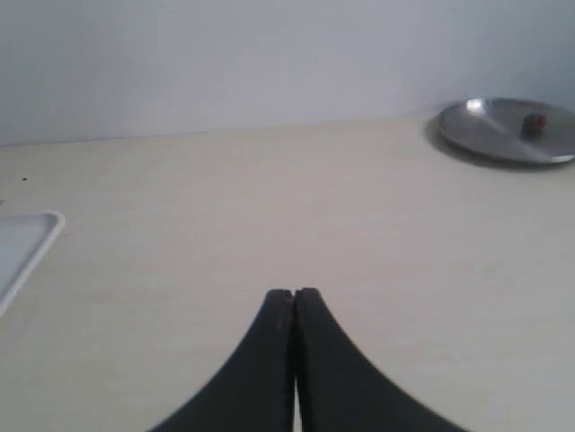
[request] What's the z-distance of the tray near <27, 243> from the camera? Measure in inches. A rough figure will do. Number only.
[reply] 18
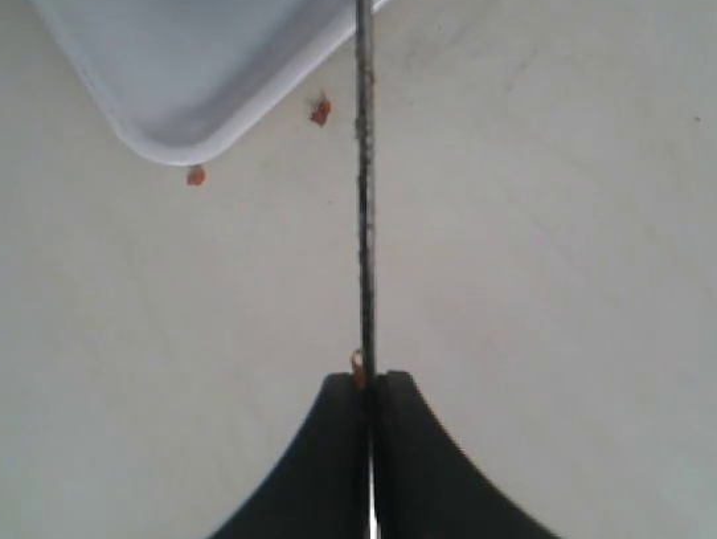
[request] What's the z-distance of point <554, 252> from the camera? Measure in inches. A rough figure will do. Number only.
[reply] 7
